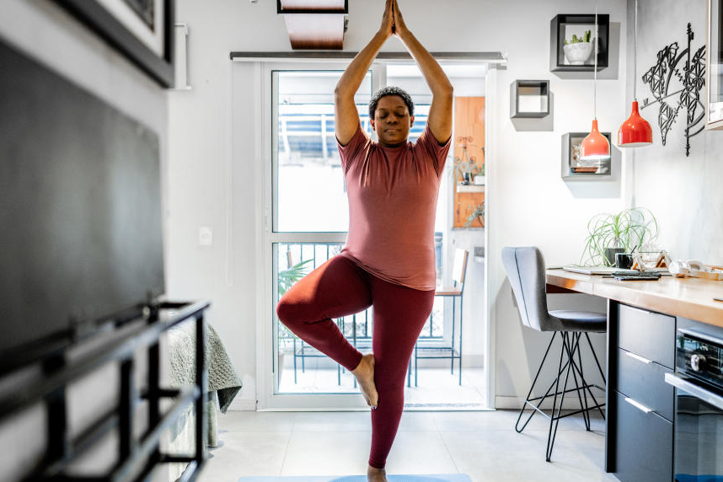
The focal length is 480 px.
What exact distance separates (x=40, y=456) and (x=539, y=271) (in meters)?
2.18

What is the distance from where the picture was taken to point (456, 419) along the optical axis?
2894mm

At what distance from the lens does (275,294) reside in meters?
3.05

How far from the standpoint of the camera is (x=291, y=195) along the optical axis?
3.10 metres

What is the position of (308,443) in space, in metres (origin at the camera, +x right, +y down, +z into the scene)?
(-0.28, 1.06, 2.50)

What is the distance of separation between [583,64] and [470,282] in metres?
1.89

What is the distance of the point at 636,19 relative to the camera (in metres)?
3.00

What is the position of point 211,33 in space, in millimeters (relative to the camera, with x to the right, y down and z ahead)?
(-936, -1290, 2996)

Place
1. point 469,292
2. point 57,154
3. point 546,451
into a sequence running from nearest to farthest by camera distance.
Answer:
point 57,154 < point 546,451 < point 469,292

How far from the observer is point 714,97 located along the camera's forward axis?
1928 mm

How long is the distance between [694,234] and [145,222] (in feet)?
8.71

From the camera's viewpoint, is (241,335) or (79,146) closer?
(79,146)

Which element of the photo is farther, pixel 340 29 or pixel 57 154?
pixel 340 29

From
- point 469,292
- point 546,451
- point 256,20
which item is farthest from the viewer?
point 469,292

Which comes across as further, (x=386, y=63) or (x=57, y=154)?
(x=386, y=63)

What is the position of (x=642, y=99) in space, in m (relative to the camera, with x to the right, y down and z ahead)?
(1.69, -0.85, 2.96)

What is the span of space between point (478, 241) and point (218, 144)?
2309mm

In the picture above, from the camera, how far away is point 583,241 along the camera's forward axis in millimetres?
3114

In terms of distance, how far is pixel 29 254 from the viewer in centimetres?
53

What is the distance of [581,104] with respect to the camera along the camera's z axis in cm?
310

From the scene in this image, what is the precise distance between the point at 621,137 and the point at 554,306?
1.15m

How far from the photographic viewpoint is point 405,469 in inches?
86.9

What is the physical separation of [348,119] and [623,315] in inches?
52.4
